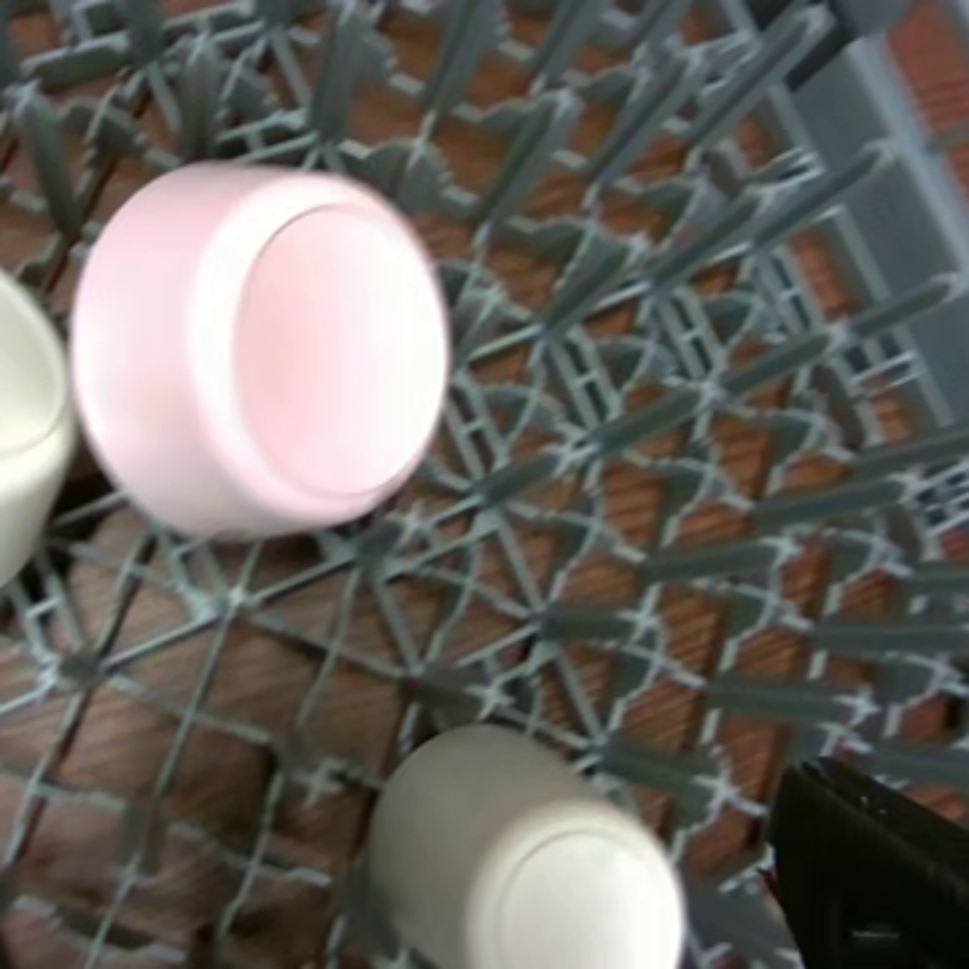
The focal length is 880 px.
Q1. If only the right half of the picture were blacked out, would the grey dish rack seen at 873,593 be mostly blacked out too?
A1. yes

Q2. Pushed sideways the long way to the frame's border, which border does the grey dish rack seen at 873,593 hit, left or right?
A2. left

